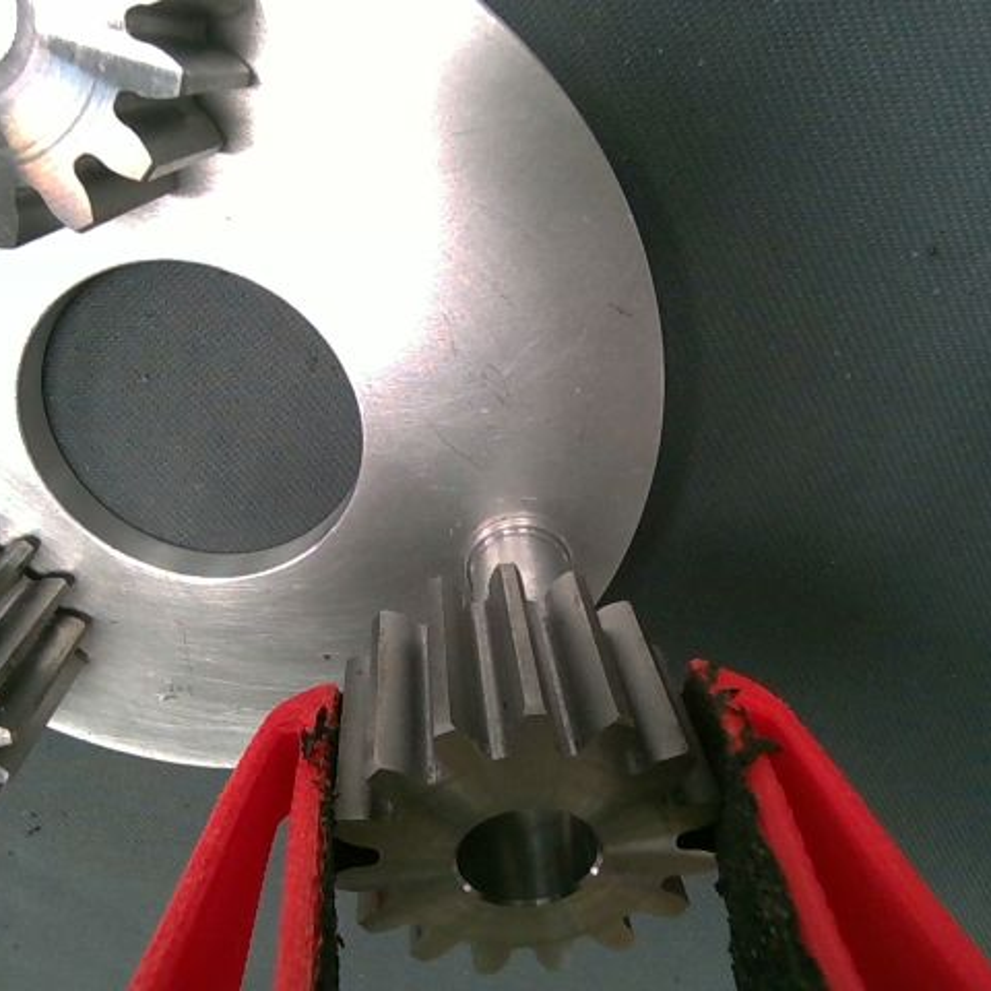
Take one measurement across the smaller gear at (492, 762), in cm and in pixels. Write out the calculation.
Real size ≈ 4.1 cm
Endpoints: (422, 624), (582, 939)
Apparent size = sqrt((582 - 422)^2 + (939 - 624)^2) = 353 px
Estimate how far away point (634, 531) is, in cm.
12.9
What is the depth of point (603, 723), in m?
0.077
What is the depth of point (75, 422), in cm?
12.3
